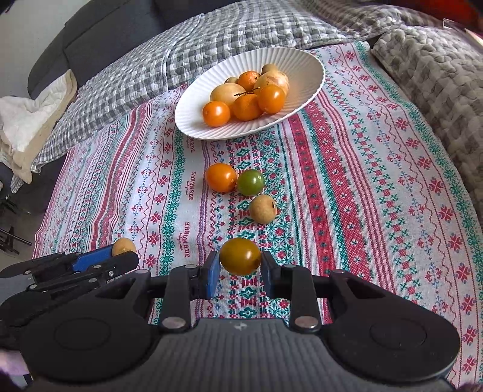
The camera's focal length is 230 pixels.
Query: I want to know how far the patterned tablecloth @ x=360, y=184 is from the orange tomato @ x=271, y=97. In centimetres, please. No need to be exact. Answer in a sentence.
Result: The 3D distance between the patterned tablecloth @ x=360, y=184 and the orange tomato @ x=271, y=97 comes to 13 cm.
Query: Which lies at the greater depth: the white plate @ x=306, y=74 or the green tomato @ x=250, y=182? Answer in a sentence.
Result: When the white plate @ x=306, y=74 and the green tomato @ x=250, y=182 are compared by camera distance, the farther is the white plate.
